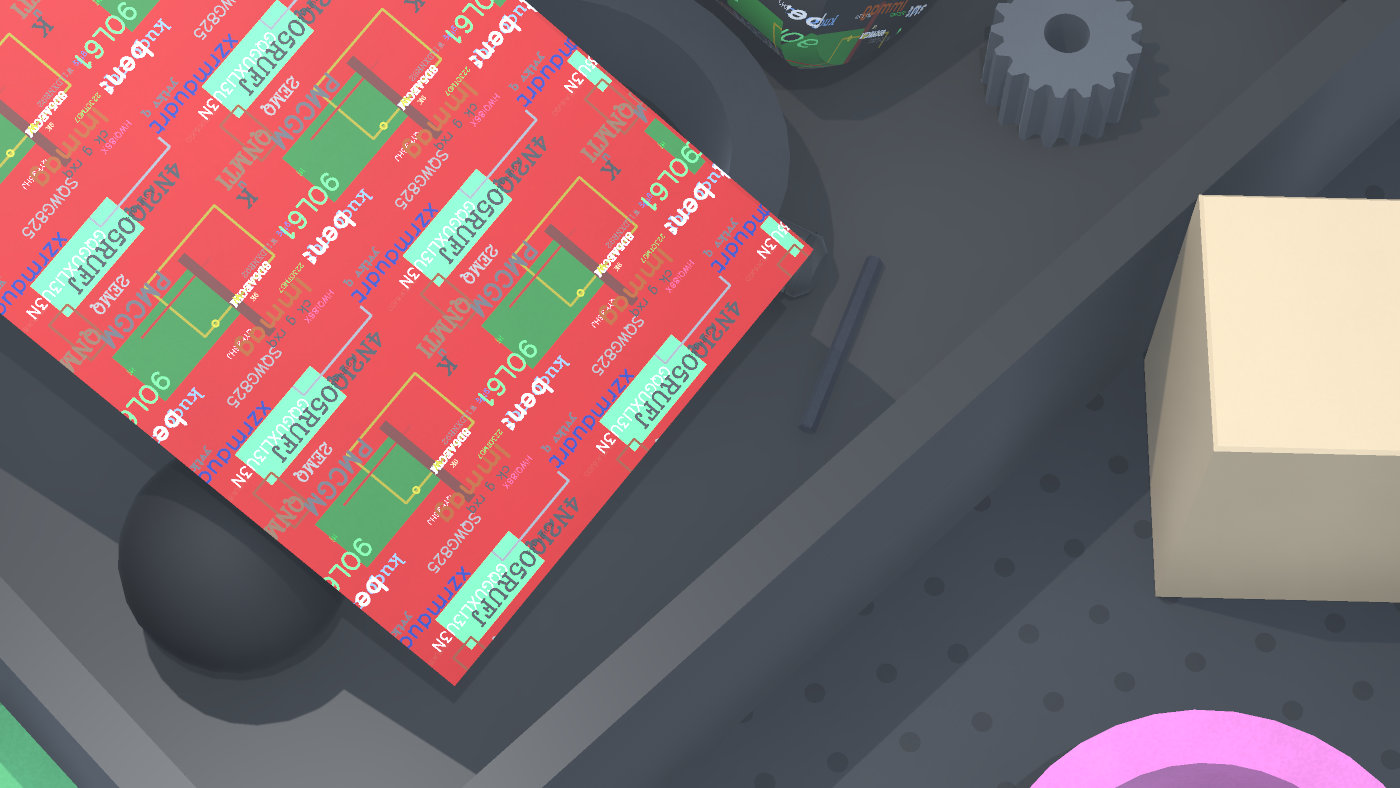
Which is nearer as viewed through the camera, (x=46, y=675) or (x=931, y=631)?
(x=46, y=675)

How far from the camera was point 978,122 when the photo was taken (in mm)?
758

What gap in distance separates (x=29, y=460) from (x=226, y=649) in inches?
3.49

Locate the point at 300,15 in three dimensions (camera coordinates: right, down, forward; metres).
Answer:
(-0.085, -0.081, 0.638)

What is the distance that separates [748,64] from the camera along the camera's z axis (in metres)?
0.719

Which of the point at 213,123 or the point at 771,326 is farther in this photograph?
the point at 771,326

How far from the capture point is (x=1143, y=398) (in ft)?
2.391

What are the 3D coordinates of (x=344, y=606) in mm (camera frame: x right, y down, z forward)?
(-83, 50, 700)

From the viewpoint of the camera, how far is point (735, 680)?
662 millimetres

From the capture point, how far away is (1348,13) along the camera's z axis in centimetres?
68.9

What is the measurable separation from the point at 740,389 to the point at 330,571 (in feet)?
0.426

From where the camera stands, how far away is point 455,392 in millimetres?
643

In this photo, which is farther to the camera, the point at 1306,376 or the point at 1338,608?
the point at 1338,608

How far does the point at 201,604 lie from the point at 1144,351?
0.784ft

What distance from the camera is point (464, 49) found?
64.4 cm

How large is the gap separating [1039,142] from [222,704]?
24.7cm

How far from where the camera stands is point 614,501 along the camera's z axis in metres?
0.712
